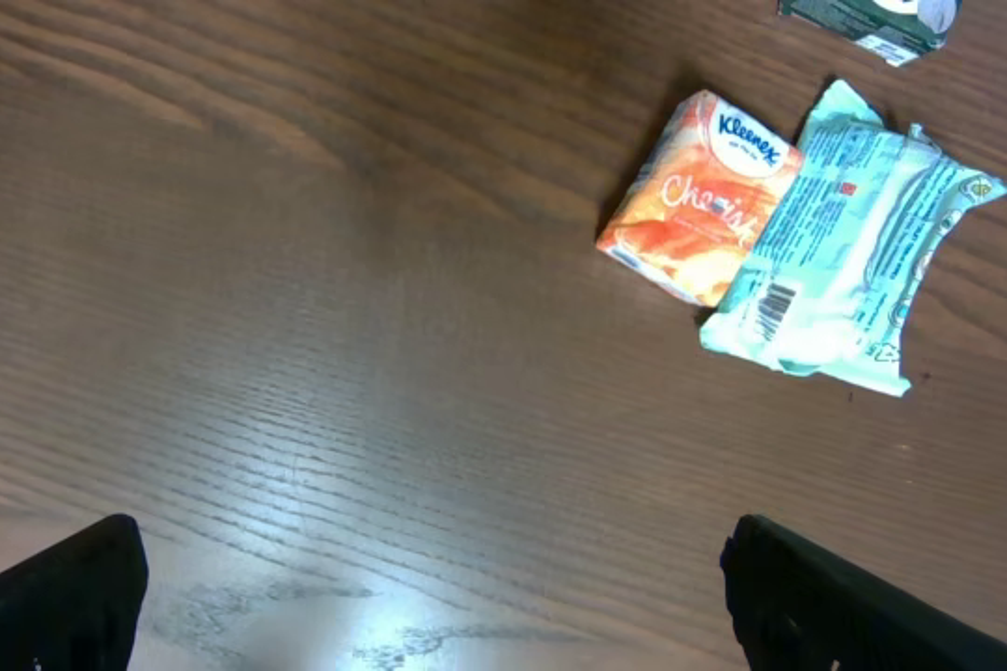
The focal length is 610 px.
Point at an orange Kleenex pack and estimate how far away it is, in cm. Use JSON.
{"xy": [709, 189], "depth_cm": 24.1}
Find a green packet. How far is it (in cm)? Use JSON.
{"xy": [808, 317], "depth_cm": 24.8}
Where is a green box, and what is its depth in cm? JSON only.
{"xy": [899, 28], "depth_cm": 24.8}
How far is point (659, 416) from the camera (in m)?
0.28
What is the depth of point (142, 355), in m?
0.26
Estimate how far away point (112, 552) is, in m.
0.09
